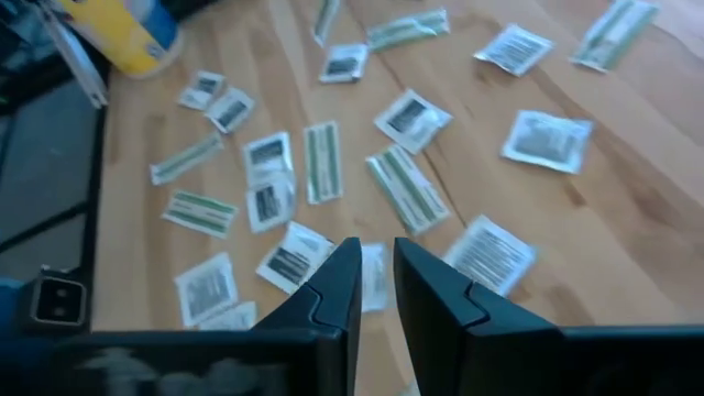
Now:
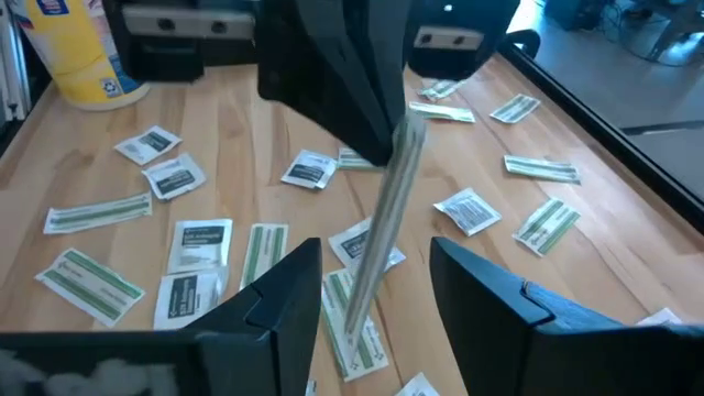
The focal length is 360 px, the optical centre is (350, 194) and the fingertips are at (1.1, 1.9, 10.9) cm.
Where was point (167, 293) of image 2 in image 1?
[254, 204]
